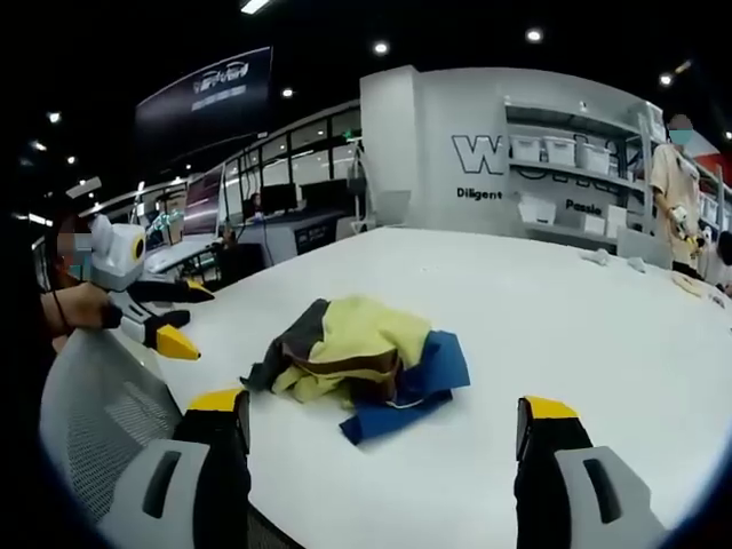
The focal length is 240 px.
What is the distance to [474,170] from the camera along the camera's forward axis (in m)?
2.323

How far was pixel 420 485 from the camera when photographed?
0.478 feet

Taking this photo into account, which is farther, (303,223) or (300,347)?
(303,223)

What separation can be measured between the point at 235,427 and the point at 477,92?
314.2 cm

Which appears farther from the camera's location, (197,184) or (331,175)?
(331,175)

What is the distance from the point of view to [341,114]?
3.093 metres

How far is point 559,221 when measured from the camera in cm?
201.2

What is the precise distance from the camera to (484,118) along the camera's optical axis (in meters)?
2.022

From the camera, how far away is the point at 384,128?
2301 millimetres

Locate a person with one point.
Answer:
[677, 196]

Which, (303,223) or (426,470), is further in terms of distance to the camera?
(303,223)

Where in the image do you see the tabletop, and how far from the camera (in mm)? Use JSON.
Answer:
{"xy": [550, 321], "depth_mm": 346}

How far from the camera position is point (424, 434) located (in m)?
0.197

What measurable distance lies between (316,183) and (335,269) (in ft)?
10.900

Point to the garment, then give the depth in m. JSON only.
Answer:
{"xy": [360, 360], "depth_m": 0.225}

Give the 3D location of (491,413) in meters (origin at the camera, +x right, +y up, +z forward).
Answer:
(0.117, -0.133, 0.207)

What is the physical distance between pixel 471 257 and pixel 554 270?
10.55 inches

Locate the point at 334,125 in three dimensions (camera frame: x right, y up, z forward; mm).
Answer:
(-725, 2588, 3214)

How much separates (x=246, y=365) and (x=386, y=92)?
2982mm

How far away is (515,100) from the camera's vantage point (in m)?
1.423
